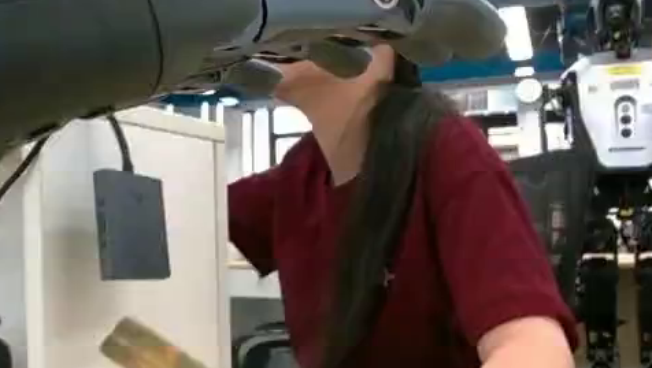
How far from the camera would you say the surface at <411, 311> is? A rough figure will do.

62 centimetres

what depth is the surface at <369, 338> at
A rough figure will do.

64 centimetres

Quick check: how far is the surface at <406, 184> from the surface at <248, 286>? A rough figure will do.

231 centimetres

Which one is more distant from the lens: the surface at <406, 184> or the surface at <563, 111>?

The surface at <563, 111>

